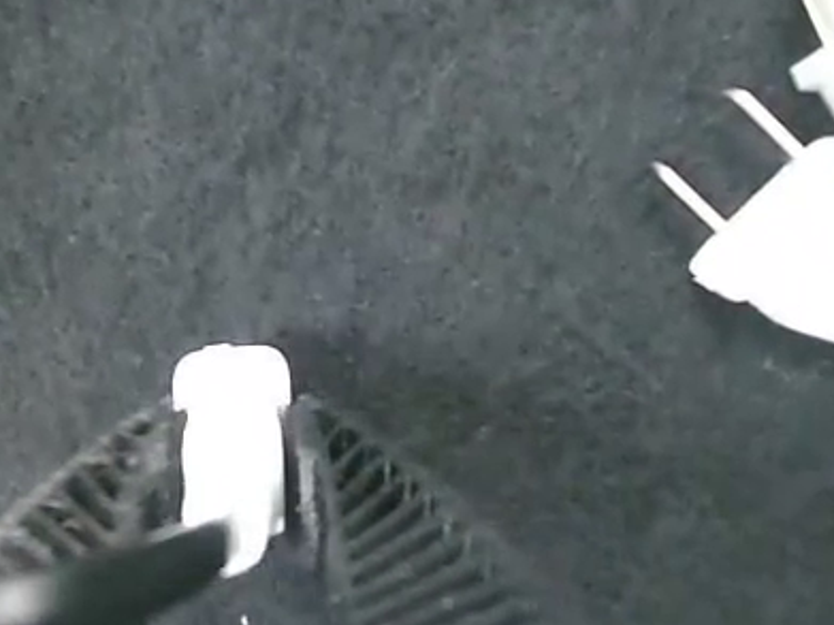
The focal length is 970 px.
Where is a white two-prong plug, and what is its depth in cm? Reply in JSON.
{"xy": [813, 252], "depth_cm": 12.7}
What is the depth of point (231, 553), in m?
0.111
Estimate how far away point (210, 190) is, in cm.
13.4
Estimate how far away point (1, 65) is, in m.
0.132
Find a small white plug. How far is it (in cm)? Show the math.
Position in the image: (231, 391)
Endpoints: (182, 459), (282, 459)
Size in pixels = 282 - 182 = 100 px
True size: about 1.3 cm
Depth = focal length * true size / size in pixels = 970 * 1.3 / 100 = 12.6 cm
